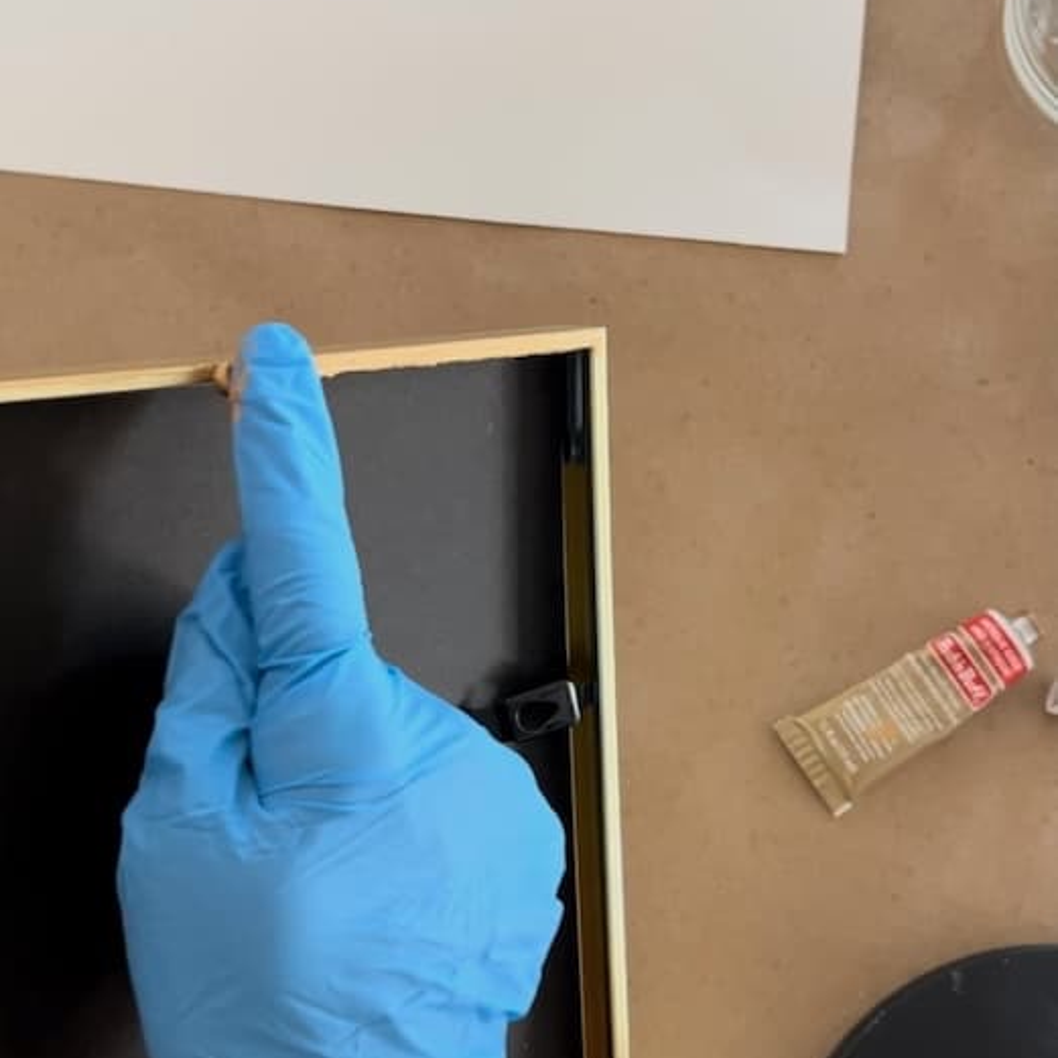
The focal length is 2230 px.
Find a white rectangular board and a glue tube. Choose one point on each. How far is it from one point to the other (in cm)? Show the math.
White rectangular board: at (319, 53), depth ≈ 59.2 cm
Glue tube: at (908, 705), depth ≈ 59.1 cm
Difference in the image plane ≈ 23.3 cm
Depth difference = 59.2 - 59.1 = 0.1 cm
Straight-line distance = √(difference in the image plane² + depth difference²) = √(23.3² + 0.1²) = 23.3 cm
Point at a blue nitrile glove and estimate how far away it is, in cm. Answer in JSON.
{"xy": [332, 894], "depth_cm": 45.2}
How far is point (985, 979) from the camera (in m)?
0.586
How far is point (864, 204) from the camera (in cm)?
60.8
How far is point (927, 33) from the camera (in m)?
0.611
